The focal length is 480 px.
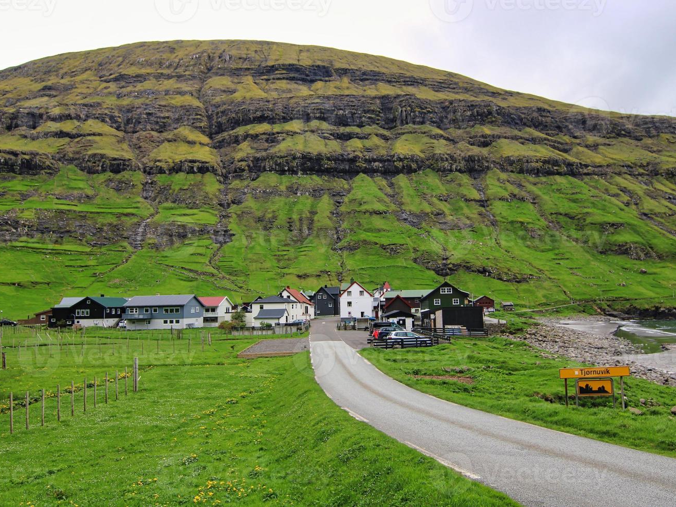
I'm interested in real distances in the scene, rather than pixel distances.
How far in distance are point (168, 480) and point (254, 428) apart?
23.5ft

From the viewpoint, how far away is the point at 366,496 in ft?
40.6

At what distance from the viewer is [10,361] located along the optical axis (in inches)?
1801

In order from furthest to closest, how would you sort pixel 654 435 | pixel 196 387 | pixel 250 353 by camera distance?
pixel 250 353 → pixel 196 387 → pixel 654 435

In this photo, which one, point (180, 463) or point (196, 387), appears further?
point (196, 387)

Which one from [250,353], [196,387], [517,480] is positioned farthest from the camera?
[250,353]

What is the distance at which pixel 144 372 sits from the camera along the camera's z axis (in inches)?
1669

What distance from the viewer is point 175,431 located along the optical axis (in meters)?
22.9

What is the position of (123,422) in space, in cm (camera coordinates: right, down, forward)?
(-1094, 865, 2455)

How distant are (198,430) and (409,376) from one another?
14735 millimetres

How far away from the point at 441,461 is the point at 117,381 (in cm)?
2510

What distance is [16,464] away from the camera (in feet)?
59.4

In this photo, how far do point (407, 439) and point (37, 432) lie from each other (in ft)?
58.3

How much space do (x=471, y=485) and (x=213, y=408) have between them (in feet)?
63.4

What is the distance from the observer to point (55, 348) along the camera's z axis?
59244 mm

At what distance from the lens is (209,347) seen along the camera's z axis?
64.3 metres

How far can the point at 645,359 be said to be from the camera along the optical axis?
5599 cm

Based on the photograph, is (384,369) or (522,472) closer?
(522,472)

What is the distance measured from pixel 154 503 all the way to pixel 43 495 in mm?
3953

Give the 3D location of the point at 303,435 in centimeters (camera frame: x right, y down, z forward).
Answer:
(-137, 728, 1903)

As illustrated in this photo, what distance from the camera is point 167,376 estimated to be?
131ft

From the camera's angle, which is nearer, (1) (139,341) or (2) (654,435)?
(2) (654,435)

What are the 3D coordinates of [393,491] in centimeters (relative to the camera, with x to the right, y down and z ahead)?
(142, 605, 1203)
